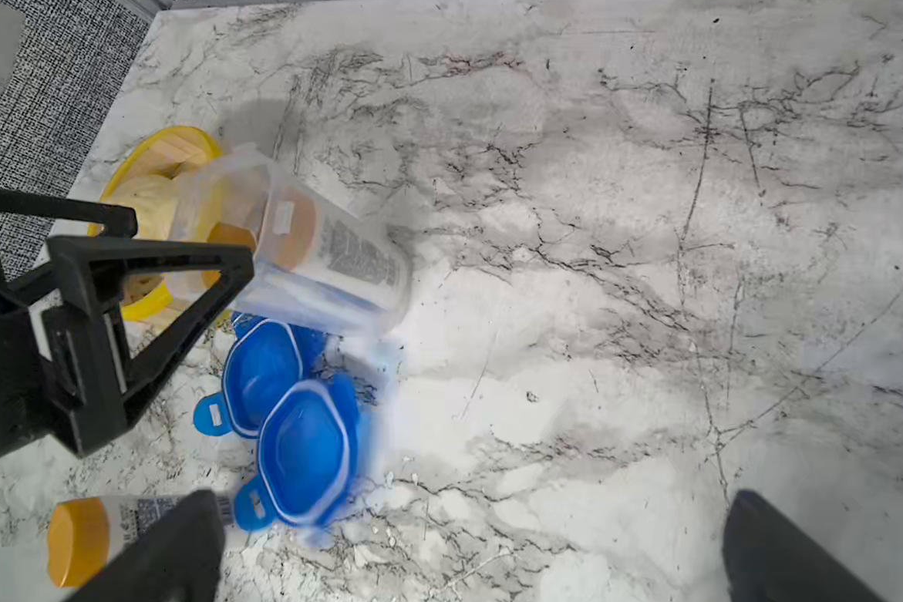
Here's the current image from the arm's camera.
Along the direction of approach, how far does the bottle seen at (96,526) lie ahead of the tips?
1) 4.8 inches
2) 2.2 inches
1)
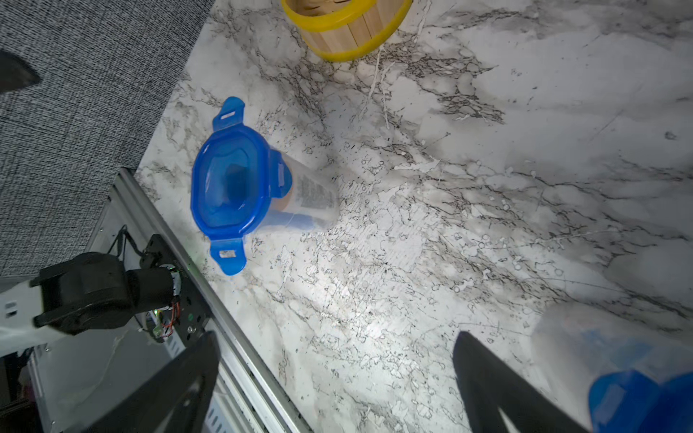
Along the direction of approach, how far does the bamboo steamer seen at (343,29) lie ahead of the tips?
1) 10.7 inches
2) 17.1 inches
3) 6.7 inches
1)
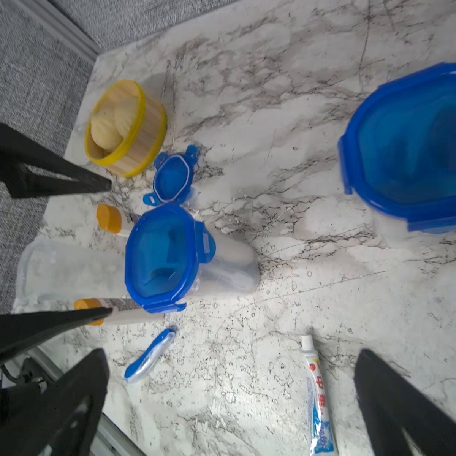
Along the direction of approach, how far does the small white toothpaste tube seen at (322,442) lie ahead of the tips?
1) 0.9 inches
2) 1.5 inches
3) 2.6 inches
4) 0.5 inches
3)
